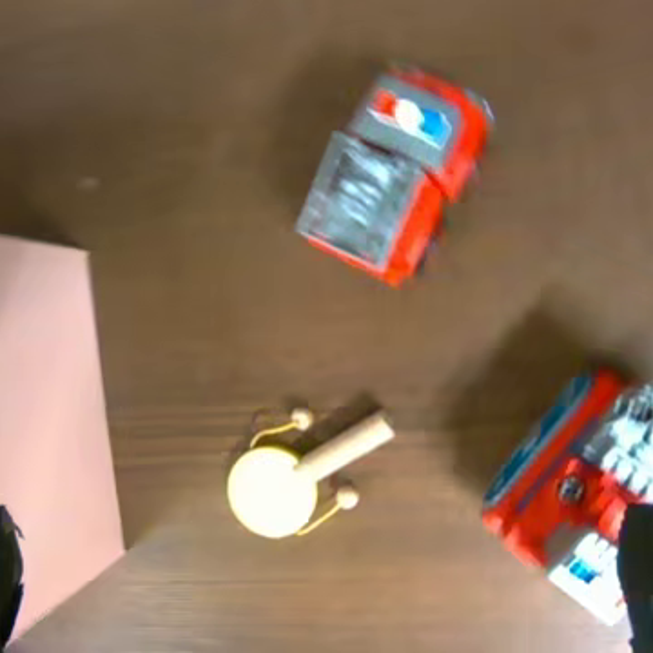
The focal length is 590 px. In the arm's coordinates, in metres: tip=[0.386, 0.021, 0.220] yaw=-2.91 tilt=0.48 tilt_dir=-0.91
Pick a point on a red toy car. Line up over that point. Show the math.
Red toy car: pixel (399, 164)
Where the gripper would land: (394, 391)
Error right in the image ~ 0.007 m
Error up in the image ~ 0.101 m
Image right, in the arm's axes = (cos(yaw), sin(yaw)) = (cos(-2.91), sin(-2.91)) = (-0.973, -0.230)
Image up, in the arm's axes = (-sin(yaw), cos(yaw)) = (0.230, -0.973)
Move = error right * image right + error up * image up = 0.007 * (-0.973, -0.230) + 0.101 * (0.230, -0.973) = (0.016, -0.100) m
New position = tip + move = (0.386, 0.021) + (0.016, -0.100) = (0.402, -0.079) m
Distance to move = sqrt(0.016**2 + (-0.100)**2) = 0.101 m
Lined up before moving (within 0.02 m)? 0.101 >= 0.02, so no
